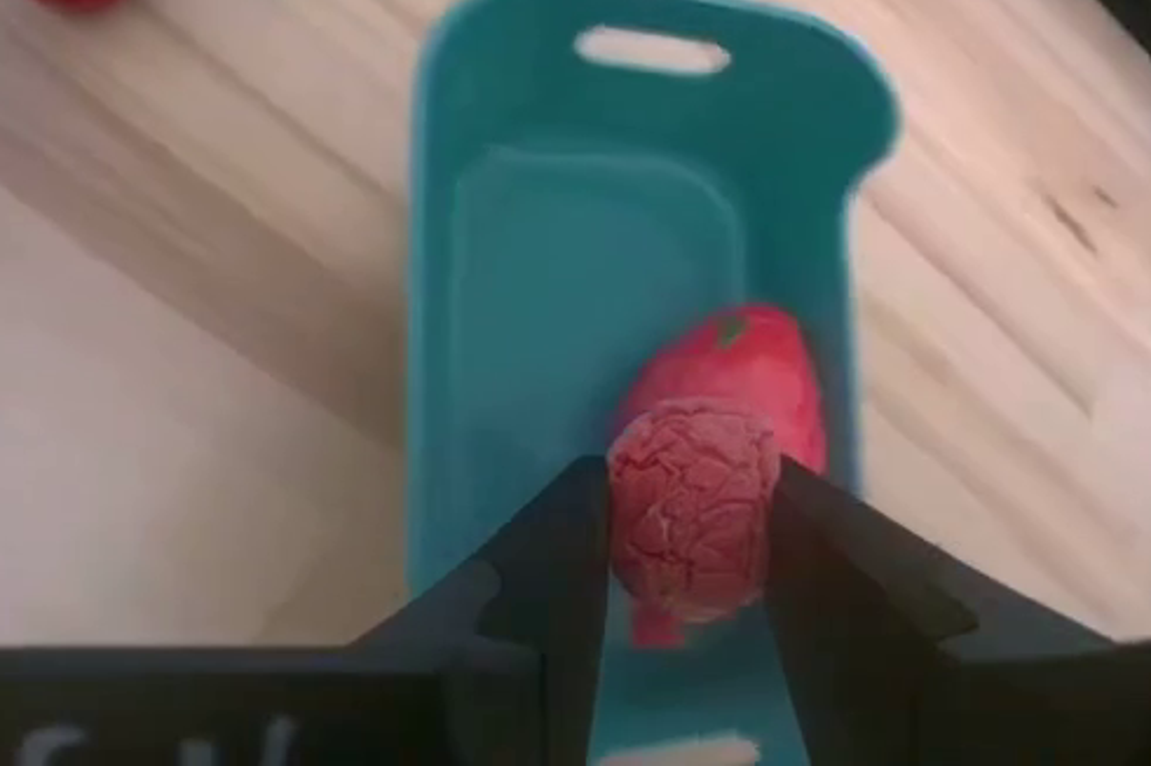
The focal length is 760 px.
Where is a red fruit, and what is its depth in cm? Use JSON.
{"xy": [695, 457], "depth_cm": 9.4}
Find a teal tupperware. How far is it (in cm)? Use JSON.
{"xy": [631, 190], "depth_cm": 18.5}
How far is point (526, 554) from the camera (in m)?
0.073
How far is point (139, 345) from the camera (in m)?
0.163
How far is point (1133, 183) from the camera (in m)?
0.276
